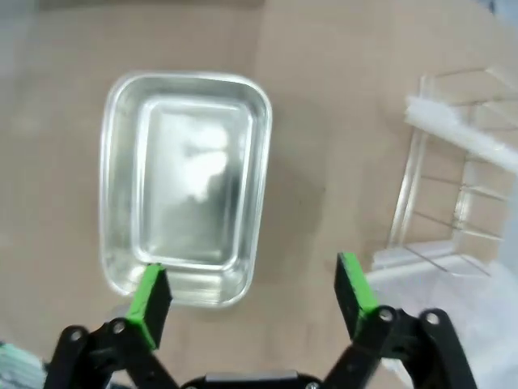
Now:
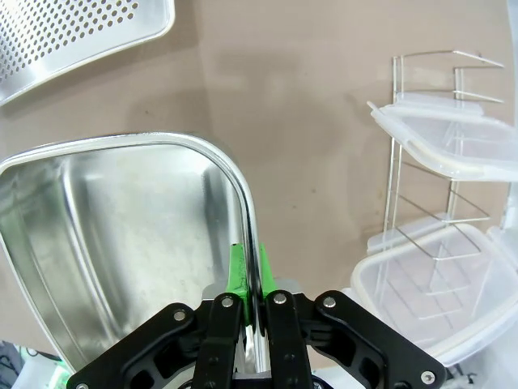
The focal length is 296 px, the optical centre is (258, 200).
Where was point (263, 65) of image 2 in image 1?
[301, 47]
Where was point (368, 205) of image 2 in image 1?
[377, 217]
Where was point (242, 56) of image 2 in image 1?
[282, 33]
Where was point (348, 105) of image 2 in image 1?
[375, 108]
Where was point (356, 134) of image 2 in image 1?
[378, 139]
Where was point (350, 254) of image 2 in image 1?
hidden
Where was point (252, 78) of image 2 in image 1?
[288, 56]
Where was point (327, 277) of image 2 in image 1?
[319, 293]
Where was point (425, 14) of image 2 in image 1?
[454, 45]
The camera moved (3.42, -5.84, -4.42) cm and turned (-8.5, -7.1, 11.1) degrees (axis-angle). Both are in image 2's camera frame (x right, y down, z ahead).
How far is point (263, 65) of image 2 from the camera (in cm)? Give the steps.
Same point in image 1: (301, 47)
Lens distortion: too large to triangulate
Estimated depth ≈ 27.3 cm
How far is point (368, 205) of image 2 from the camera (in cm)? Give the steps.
Same point in image 1: (377, 217)
Lens distortion: too large to triangulate
Estimated depth ≈ 32.4 cm
